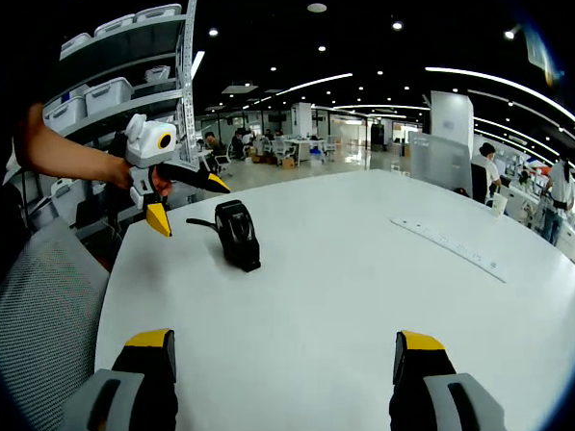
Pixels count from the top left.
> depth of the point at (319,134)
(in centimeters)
538.4 cm
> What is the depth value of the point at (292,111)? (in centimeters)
533.9 cm
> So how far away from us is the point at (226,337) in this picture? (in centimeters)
17.8 cm
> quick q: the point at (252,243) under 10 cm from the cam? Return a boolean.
false
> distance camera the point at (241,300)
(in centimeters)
22.9 cm
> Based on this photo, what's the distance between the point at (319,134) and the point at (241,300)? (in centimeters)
576.7 cm
